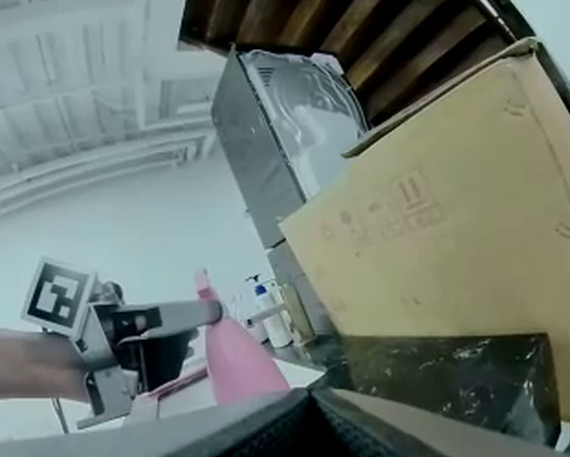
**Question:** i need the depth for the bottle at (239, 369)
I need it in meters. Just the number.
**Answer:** 0.27

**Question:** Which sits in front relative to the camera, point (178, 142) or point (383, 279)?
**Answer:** point (383, 279)

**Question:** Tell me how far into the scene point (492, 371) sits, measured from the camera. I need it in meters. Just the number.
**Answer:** 0.21

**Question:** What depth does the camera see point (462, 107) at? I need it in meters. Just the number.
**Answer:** 0.23

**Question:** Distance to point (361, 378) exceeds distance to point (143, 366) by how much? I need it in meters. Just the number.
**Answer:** 0.05

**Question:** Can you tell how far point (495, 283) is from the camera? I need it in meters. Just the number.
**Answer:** 0.26

